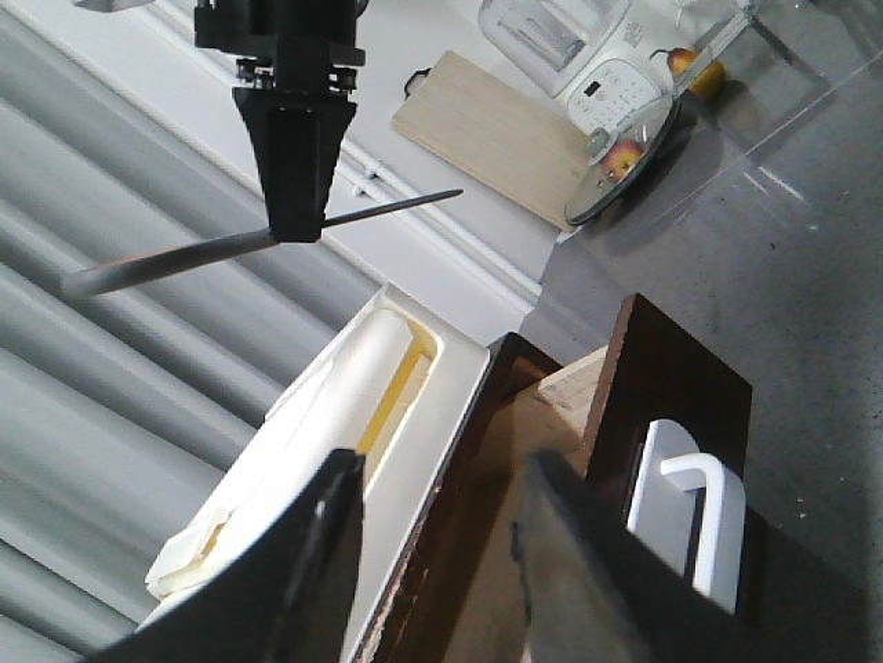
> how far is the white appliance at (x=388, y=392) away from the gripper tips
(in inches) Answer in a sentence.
The white appliance at (x=388, y=392) sits 9.1 in from the gripper's fingertips.
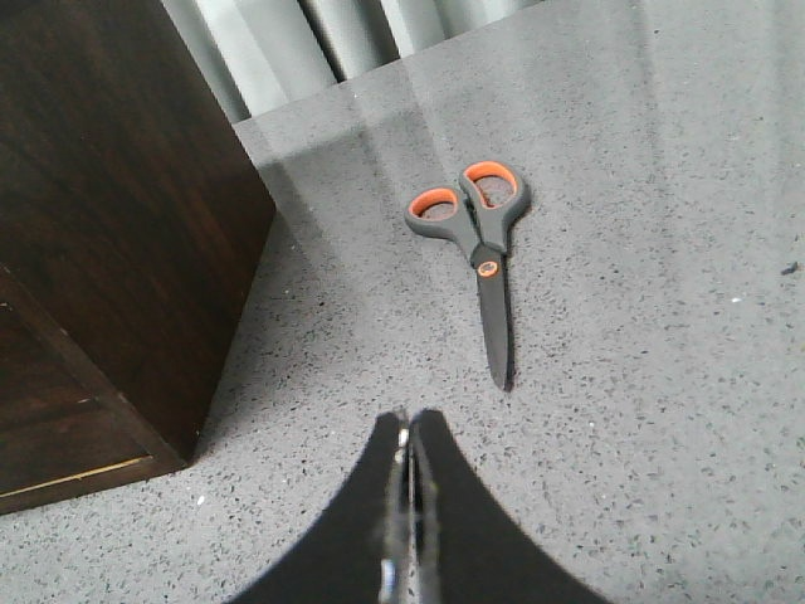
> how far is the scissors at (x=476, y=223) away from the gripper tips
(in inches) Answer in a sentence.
The scissors at (x=476, y=223) sits 10.9 in from the gripper's fingertips.
